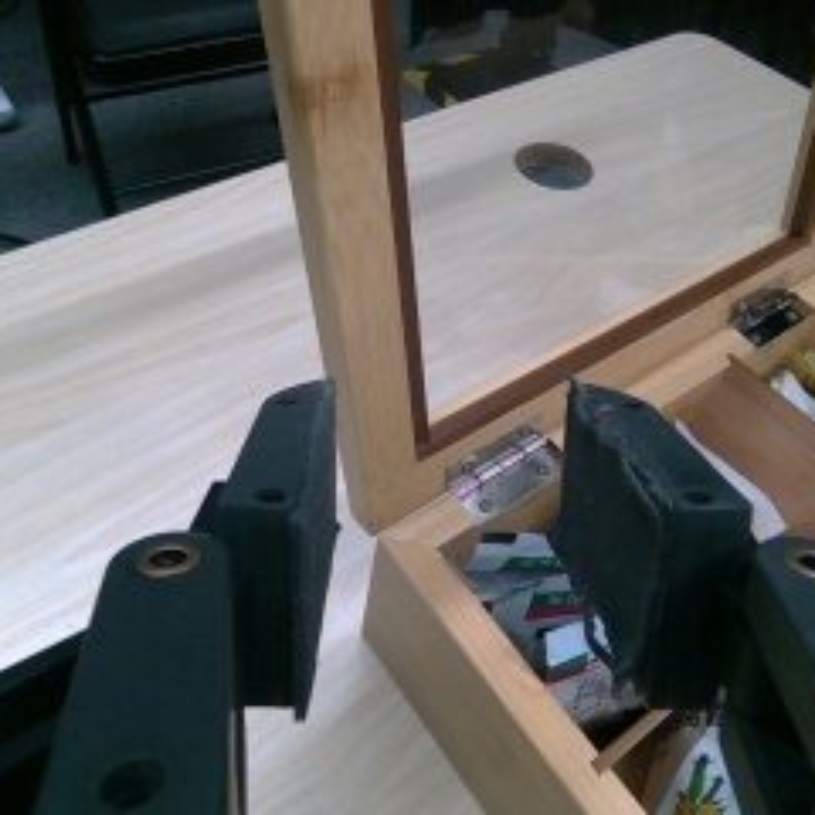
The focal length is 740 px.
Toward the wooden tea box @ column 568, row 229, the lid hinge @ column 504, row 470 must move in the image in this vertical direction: up.
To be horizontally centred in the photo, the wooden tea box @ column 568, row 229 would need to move left.
